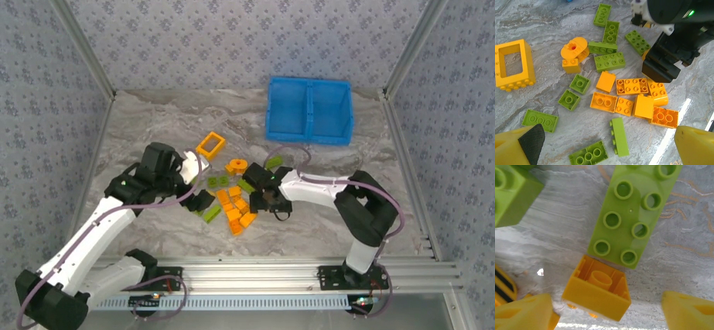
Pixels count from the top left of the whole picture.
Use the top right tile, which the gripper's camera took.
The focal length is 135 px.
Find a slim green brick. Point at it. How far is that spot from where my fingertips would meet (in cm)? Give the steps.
Where the fingertips would meet: at (607, 133), depth ~ 9.3 cm
Slim green brick: at (620, 136), depth ~ 23.4 cm
Ahead = object depth - fingertip depth = 23.4 - 9.3 = 14.1 cm
Right of the fingertips ~ 2.3 cm
Down from the fingertips ~ 5.9 cm
Straight-line distance = sqrt(ahead**2 + right**2 + down**2) = sqrt(14.1**2 + 2.3**2 + 5.9**2) = 15.5 cm
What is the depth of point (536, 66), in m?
0.308
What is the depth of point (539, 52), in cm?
31.9
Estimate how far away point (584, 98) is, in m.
0.285
